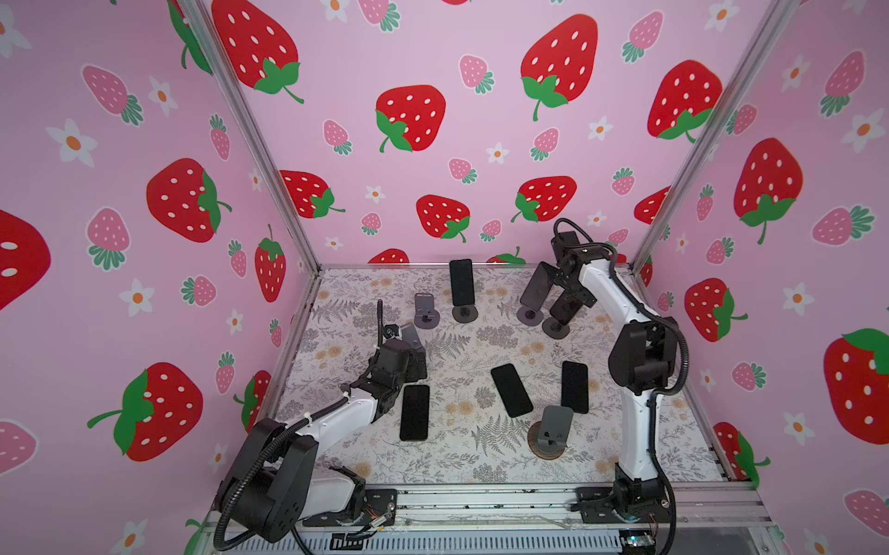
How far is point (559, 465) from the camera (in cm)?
81.4
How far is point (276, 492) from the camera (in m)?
0.417
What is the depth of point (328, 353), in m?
1.012
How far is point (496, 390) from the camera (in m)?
0.932
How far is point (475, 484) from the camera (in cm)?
78.2
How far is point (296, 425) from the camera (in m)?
0.465
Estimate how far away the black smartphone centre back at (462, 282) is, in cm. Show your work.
Physical span: about 14.5 cm
Edges: (460, 259), (463, 306)
Span in the image = sqrt((463 - 460)^2 + (306 - 259)^2) = 47 px
Focal length: about 340 px
Distance from the camera = focal length * physical span / span in the image = 340 * 14.5 / 47 = 104.9 cm
